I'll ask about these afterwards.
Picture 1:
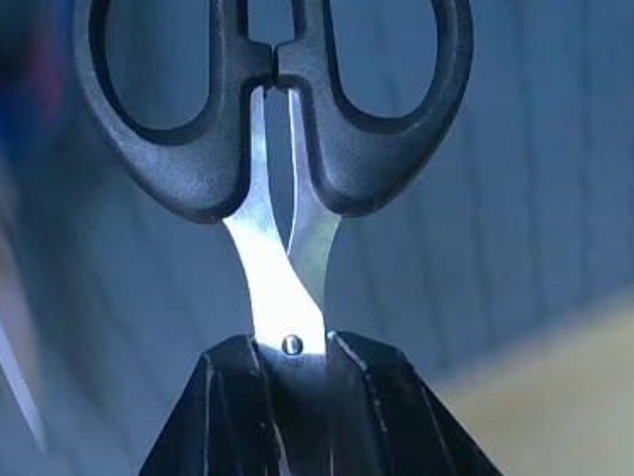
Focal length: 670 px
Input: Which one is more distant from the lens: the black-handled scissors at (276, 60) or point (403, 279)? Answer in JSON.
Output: {"estimate": "point (403, 279)"}
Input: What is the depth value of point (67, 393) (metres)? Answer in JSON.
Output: {"estimate_m": 0.254}
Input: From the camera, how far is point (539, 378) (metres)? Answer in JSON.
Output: {"estimate_m": 0.312}
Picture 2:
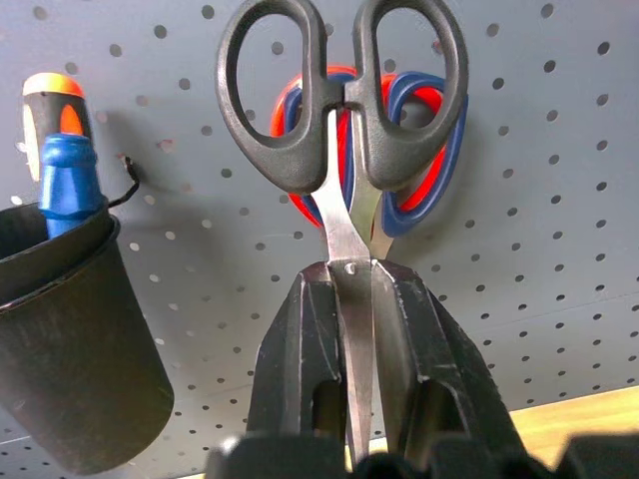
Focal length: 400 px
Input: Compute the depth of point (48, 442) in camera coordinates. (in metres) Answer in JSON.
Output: {"estimate_m": 0.177}
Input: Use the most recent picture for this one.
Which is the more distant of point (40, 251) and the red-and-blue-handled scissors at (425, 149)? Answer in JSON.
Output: {"estimate": "point (40, 251)"}
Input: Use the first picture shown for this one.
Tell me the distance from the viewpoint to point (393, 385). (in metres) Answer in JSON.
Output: {"estimate_m": 0.084}
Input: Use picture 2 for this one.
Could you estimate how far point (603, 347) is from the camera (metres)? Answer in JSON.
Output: {"estimate_m": 0.276}
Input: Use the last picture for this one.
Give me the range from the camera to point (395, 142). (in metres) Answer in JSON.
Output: {"estimate_m": 0.095}
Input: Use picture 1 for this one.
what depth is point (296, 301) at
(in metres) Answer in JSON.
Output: {"estimate_m": 0.100}
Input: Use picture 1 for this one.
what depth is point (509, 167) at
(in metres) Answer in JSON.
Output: {"estimate_m": 0.272}
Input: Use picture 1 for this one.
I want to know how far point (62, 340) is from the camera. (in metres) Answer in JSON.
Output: {"estimate_m": 0.240}
